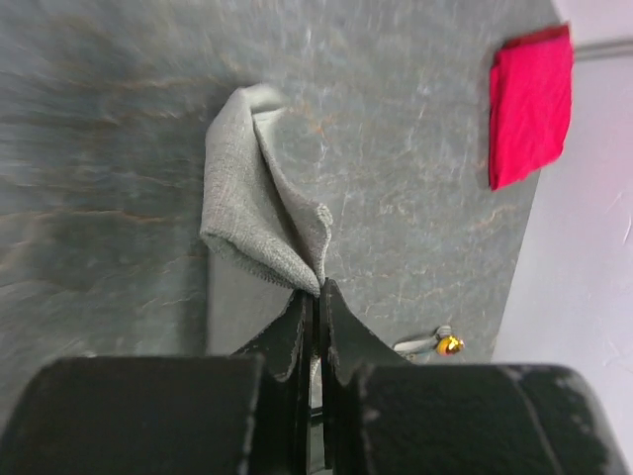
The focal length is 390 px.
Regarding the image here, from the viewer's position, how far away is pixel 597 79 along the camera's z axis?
79.5 cm

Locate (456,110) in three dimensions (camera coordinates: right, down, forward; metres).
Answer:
(0.187, -0.179, 0.535)

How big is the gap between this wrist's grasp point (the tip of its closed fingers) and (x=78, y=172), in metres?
0.190

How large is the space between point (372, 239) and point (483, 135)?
28.7 centimetres

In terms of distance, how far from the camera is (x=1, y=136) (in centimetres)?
21.6

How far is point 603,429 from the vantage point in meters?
0.031

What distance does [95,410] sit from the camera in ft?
0.103

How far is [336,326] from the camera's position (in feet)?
0.320

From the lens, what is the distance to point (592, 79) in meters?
0.801

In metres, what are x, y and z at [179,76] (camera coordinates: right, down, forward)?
(-0.102, -0.116, 0.275)

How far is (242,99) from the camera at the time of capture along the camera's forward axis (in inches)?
11.60

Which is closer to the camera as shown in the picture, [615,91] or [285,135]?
[285,135]

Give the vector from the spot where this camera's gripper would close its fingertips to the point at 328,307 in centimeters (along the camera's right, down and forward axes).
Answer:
(0.4, 0.1, -3.7)

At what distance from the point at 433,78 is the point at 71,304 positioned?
1.490ft

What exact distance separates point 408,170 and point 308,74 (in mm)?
191

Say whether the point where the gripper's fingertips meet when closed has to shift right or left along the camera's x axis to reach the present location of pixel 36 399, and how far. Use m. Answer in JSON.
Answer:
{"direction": "left", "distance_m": 0.022}

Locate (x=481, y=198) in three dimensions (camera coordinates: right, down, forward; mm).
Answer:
(263, -68, 639)

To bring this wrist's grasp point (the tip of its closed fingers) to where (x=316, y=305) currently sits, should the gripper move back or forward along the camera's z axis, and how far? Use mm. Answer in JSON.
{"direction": "back", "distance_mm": 30}

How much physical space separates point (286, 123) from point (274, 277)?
0.237 m

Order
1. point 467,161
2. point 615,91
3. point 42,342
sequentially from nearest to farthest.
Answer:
point 42,342 < point 467,161 < point 615,91

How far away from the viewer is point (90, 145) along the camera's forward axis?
0.246 metres

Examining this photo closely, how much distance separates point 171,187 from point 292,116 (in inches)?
5.02

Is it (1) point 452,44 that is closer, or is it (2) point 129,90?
(2) point 129,90

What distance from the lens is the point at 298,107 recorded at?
1.153 feet

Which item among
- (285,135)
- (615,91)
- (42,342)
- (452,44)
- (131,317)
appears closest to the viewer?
(42,342)
